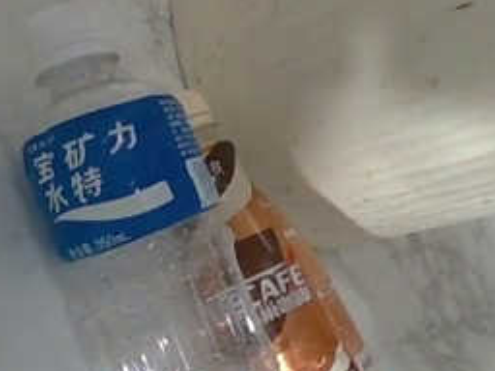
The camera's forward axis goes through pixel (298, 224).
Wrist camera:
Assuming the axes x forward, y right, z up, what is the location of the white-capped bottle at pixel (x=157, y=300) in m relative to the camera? (0.263, -0.049, -0.026)
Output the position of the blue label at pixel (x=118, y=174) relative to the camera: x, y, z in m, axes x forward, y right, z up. (0.257, -0.061, 0.017)
